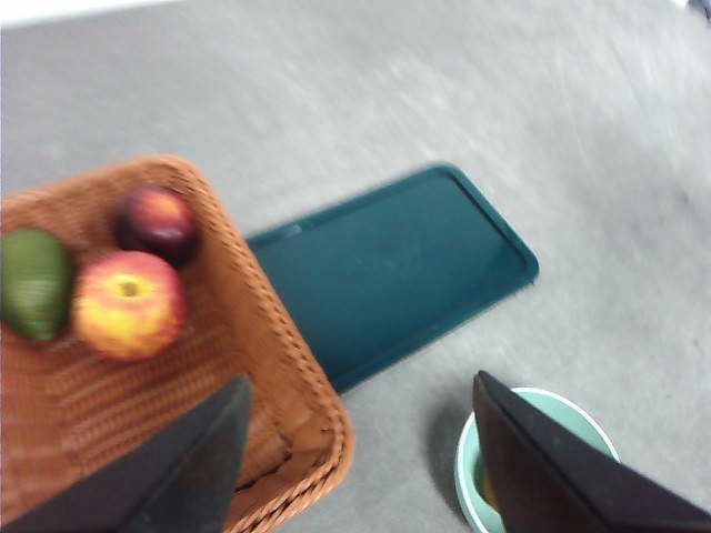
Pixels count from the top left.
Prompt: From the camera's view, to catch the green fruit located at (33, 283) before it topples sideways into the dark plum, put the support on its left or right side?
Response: Right

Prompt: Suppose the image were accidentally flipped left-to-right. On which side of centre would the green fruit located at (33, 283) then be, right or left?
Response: Right

